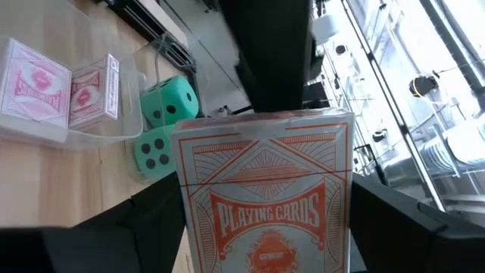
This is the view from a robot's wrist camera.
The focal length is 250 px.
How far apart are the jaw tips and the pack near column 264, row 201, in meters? It's 0.020 meters.
